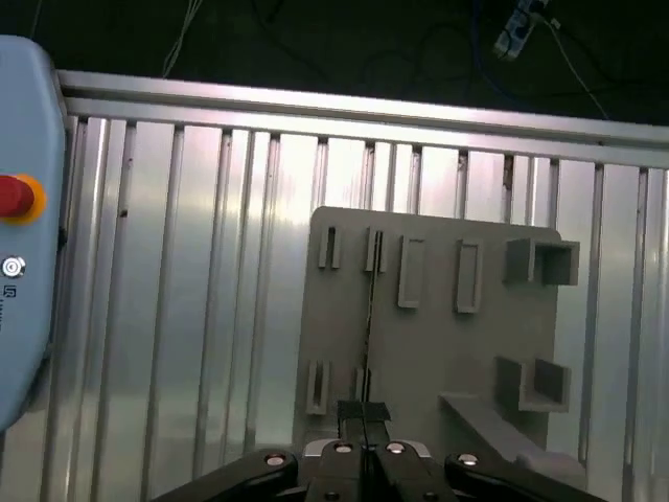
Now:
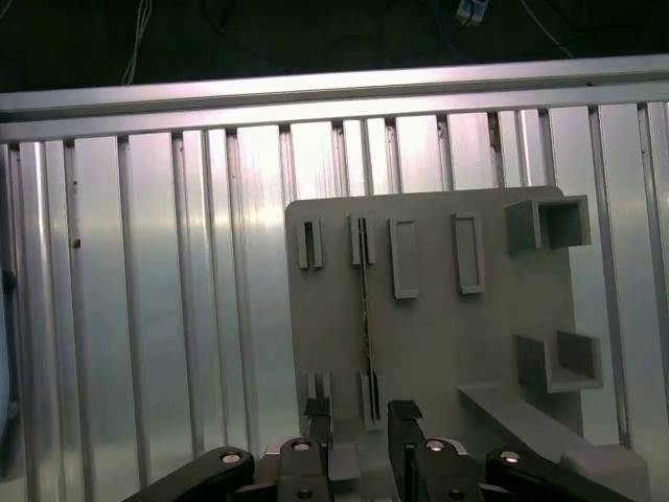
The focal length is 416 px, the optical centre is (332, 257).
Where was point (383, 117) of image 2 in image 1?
[411, 144]
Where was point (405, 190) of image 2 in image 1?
[421, 212]
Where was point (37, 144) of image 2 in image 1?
[103, 121]
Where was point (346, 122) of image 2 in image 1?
[378, 144]
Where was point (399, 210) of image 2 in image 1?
[413, 229]
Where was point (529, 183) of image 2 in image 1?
[532, 223]
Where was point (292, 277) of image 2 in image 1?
[309, 273]
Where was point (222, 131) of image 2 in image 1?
[267, 134]
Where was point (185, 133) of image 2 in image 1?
[235, 131]
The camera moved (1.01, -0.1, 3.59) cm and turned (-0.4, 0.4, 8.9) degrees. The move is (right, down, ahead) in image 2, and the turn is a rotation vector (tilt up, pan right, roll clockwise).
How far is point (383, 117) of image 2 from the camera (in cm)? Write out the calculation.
In image 1: (411, 144)
Lens distortion: small
Without the rotation = (411, 144) rotated by (0.4, -0.4, -8.9) degrees = (389, 130)
Parallax in y = 130 - 117 = 13 px
Pixels from centre = 130 - 257 = -127 px
Depth = (focal length × move down - pixels from centre × move ahead) / parallax = (416 × (-0.1) - (-127) × 3.59) / 13 = (-41.6 - (-455.93)) / 13 = 414.33 / 13 = 31.9 cm
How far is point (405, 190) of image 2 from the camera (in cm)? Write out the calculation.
In image 1: (421, 212)
Lens distortion: small
Without the rotation = (421, 212) rotated by (0.4, -0.4, -8.9) degrees = (410, 196)
Parallax in y = 196 - 190 = 6 px, too small to triangulate
Depth by eye ≈ 30.8 cm
